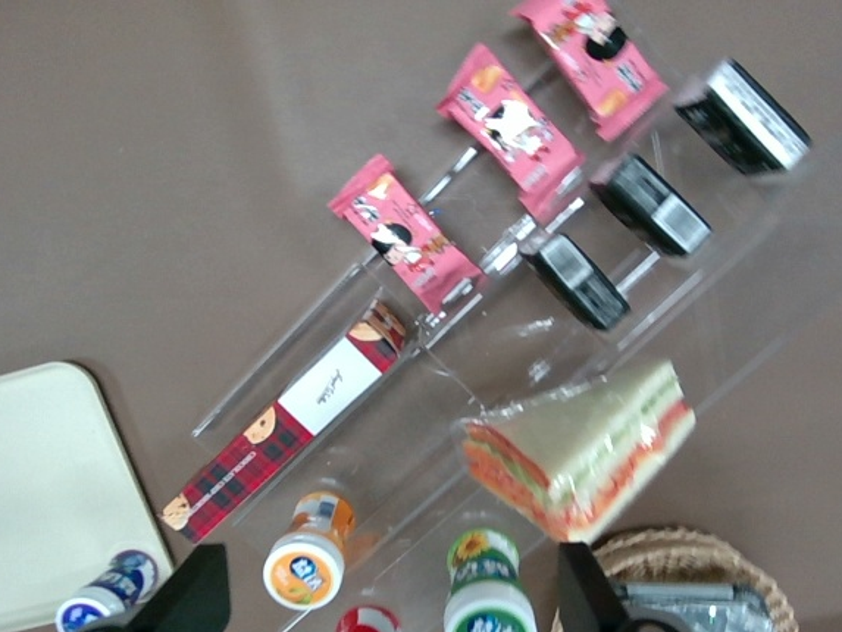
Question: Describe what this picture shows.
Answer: A clear plastic organizer on a brownish surface holds pink snack packets, small black packages, a plaid cookie box and a wrapped sandwich, with small bottles, a woven basket and a pale tray nearby.

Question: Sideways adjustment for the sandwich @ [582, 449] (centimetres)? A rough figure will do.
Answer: 9 centimeters right

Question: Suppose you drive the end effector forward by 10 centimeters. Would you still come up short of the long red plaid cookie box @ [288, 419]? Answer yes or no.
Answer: Yes

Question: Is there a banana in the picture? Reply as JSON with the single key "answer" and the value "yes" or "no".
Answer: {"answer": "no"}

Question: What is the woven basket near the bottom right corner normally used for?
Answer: Holding small items

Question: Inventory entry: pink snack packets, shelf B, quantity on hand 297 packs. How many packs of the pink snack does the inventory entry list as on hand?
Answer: 297 packs

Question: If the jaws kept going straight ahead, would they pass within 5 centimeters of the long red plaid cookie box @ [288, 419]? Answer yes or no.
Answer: No

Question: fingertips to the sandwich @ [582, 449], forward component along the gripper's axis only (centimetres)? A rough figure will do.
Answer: 14 centimeters

